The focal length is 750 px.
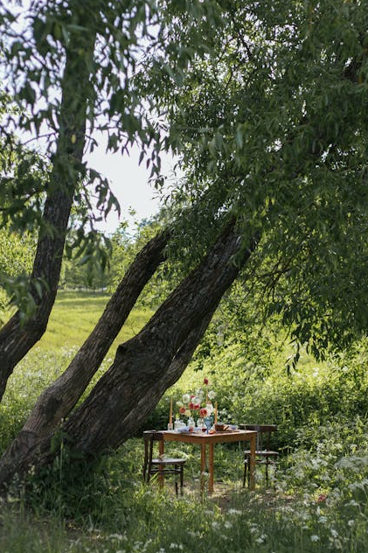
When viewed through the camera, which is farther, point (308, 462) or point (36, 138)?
point (308, 462)

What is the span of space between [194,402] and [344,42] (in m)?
5.37

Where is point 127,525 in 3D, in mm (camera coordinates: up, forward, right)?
(-2069, 6220, -473)

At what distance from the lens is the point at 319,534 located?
473 cm

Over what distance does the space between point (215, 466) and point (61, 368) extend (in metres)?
4.46

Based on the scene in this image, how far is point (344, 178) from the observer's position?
18.1ft

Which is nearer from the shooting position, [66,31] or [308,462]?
[66,31]

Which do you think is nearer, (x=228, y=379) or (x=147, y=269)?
(x=147, y=269)

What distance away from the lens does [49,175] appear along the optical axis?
14.7 ft

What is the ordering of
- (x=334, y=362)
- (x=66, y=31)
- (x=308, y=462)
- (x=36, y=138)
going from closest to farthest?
(x=66, y=31)
(x=36, y=138)
(x=308, y=462)
(x=334, y=362)

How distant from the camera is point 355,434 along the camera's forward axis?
34.2 ft

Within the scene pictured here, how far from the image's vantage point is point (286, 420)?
40.9ft

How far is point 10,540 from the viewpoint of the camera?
14.0 ft

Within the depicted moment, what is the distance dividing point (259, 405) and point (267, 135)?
8.11 meters

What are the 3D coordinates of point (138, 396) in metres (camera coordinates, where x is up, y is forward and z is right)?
(-1.17, 7.30, -0.44)

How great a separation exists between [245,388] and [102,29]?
36.3 ft

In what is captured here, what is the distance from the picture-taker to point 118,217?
396cm

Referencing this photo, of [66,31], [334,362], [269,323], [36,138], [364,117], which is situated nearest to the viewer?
[66,31]

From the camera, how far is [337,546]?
4.41m

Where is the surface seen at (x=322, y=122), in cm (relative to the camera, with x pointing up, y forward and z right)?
(113, 550, 102)

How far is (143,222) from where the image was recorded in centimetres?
1203

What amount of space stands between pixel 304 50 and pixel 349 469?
4.25m

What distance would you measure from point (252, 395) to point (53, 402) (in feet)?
18.8
